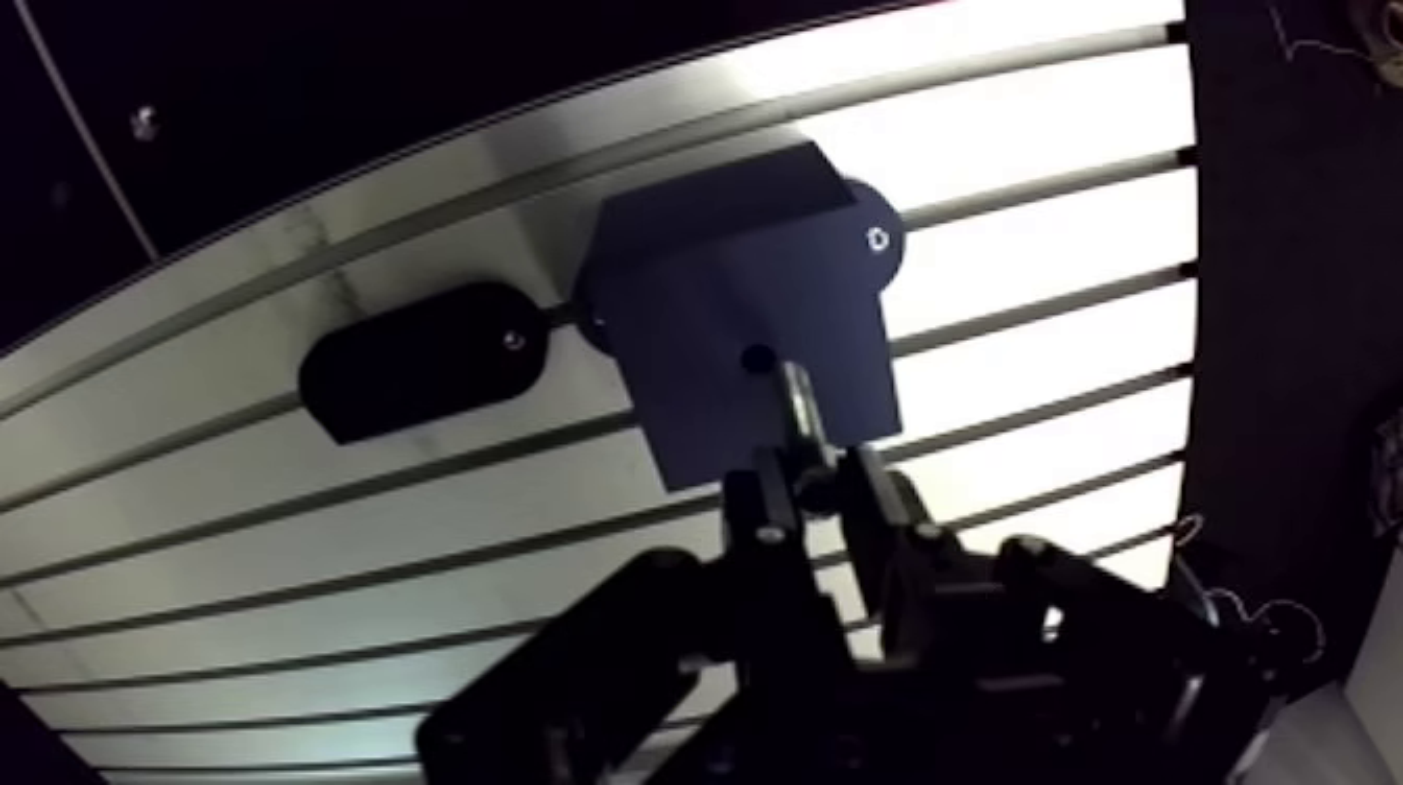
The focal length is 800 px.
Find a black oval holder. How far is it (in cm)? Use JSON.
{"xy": [418, 360], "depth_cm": 28.4}
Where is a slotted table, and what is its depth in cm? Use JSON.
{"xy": [1042, 272], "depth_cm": 28.0}
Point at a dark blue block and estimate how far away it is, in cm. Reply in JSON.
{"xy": [731, 314], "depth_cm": 21.3}
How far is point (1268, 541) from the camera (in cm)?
169.6
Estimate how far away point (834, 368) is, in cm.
22.2
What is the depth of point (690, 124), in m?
0.257
